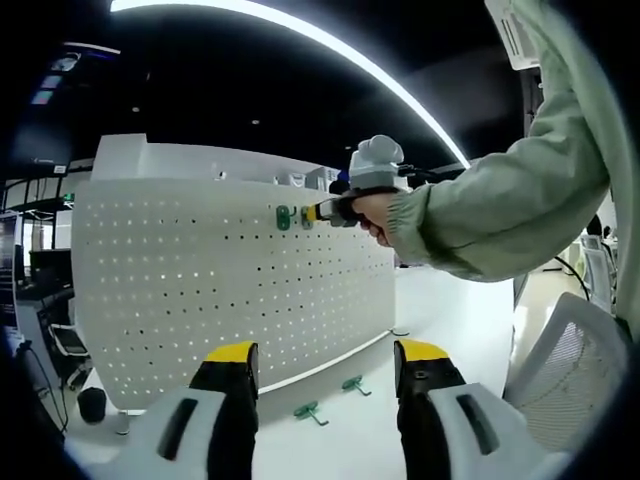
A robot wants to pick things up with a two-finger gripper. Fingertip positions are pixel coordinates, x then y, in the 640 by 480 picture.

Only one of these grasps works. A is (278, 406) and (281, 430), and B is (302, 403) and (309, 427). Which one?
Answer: B

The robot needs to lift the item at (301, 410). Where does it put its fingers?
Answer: [[287, 415], [323, 411]]

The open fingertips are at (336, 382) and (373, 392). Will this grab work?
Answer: Yes

